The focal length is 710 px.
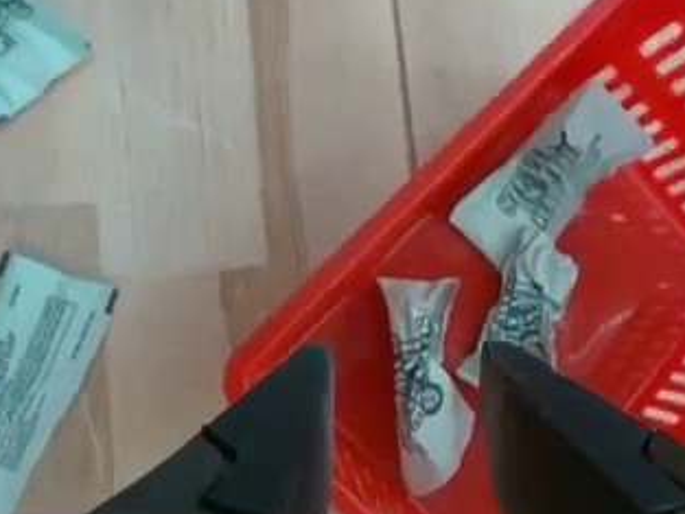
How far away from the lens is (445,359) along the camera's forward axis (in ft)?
0.658

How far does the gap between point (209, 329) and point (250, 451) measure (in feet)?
0.403

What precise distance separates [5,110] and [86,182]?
0.026 metres

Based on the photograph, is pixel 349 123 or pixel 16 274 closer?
pixel 16 274

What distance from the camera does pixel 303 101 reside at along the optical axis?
0.203m

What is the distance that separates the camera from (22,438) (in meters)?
0.175

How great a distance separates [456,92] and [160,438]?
0.425ft

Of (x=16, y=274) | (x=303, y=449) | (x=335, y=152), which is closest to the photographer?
(x=303, y=449)

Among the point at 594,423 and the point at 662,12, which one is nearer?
the point at 594,423

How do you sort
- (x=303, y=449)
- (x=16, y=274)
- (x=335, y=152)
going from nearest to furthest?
1. (x=303, y=449)
2. (x=16, y=274)
3. (x=335, y=152)

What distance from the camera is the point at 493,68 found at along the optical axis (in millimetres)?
219

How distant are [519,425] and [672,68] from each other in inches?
5.45

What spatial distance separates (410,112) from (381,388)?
3.17 inches

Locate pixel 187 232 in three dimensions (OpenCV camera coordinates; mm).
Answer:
(-41, -6, 192)

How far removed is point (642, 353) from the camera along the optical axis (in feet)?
0.717

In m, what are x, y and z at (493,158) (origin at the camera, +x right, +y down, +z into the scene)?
(0.044, -0.029, 0.207)

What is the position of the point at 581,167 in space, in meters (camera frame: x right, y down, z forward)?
(0.069, -0.026, 0.206)

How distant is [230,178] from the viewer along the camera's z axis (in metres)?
0.196

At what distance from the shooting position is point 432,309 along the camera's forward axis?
19.2 centimetres

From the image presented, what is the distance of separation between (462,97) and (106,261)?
0.113 metres

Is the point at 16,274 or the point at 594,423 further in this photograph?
the point at 16,274

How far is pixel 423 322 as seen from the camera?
0.191 meters

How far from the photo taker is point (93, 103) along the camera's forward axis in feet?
0.622
